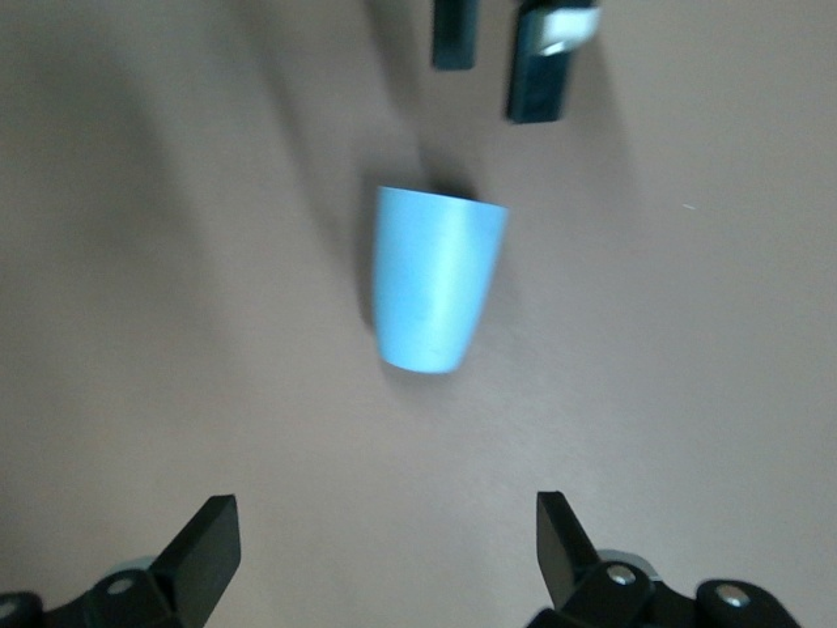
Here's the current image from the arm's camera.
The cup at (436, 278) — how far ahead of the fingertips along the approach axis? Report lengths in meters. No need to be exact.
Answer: about 0.14 meters
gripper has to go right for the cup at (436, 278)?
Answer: yes
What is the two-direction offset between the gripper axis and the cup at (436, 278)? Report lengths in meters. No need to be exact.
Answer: 0.02 meters right and 0.07 meters up
